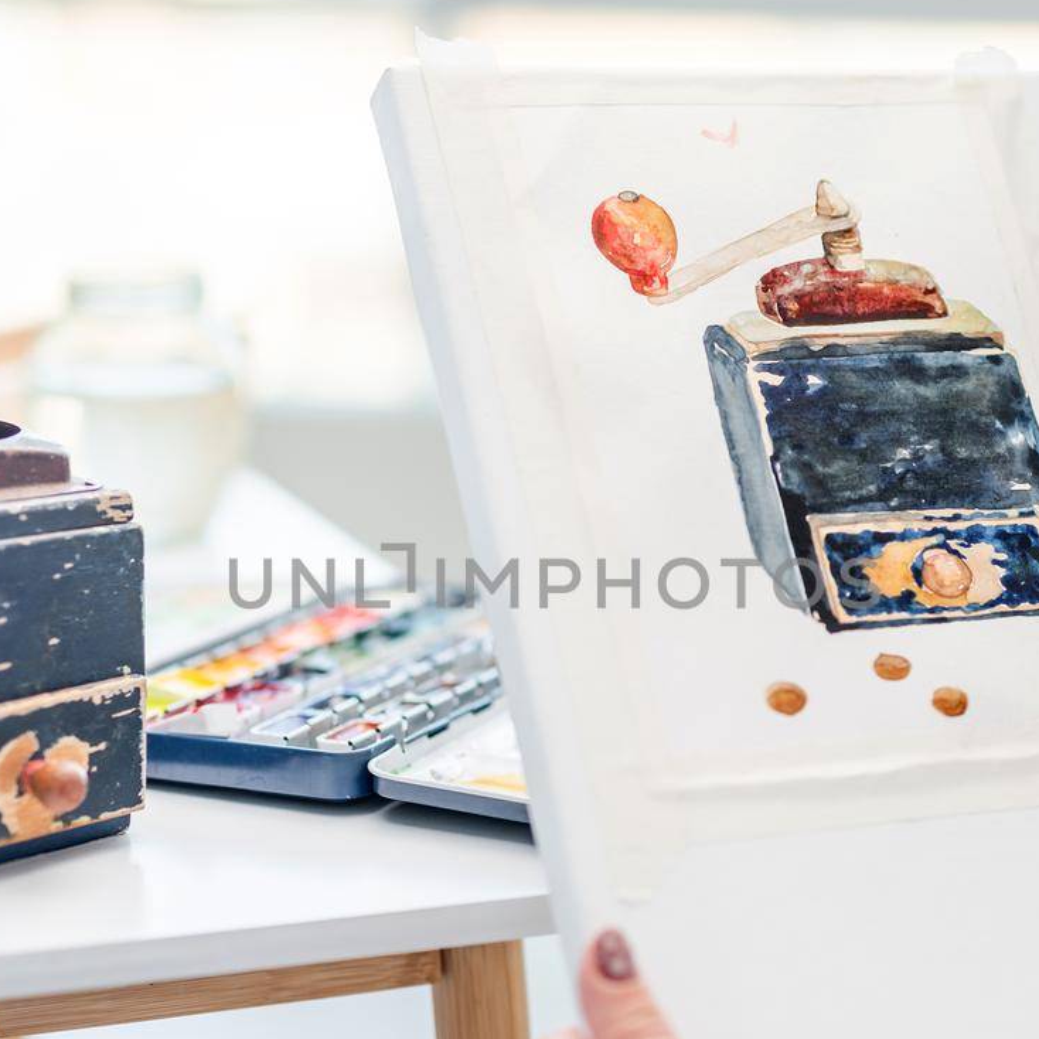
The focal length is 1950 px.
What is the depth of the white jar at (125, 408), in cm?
123.6
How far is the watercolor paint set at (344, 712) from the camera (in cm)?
90.8
